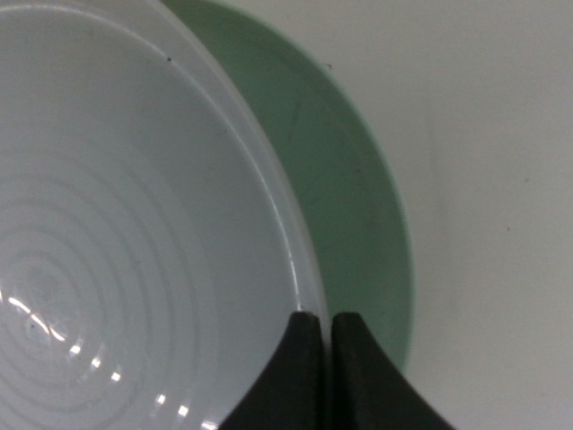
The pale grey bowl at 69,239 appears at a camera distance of 14.2 centimetres.
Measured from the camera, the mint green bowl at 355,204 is 17.2 centimetres away.
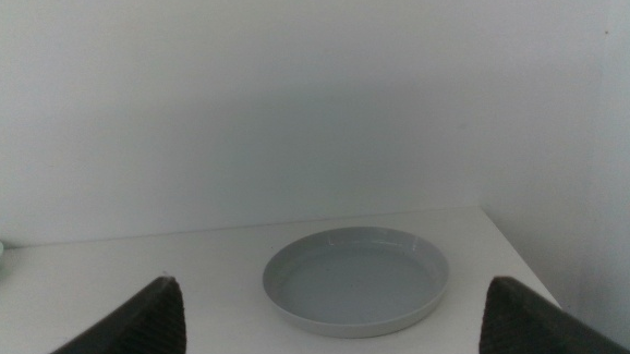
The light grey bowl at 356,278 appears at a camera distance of 51.0 centimetres.
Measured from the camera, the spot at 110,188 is 63.7 centimetres away.
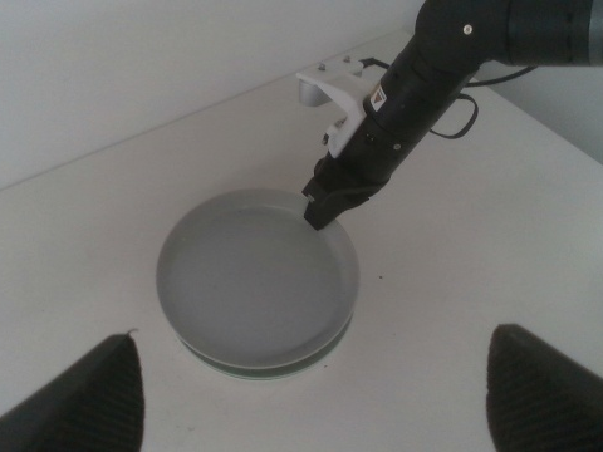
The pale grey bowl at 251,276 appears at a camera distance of 57.4 centimetres.
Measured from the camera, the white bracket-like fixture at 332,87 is 46.7 centimetres away.
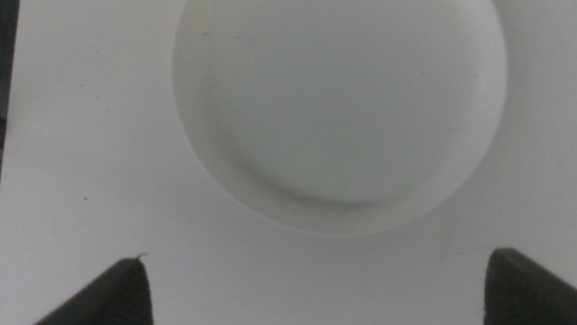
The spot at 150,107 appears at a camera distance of 31.1 centimetres.
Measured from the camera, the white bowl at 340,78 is 31.1 centimetres away.
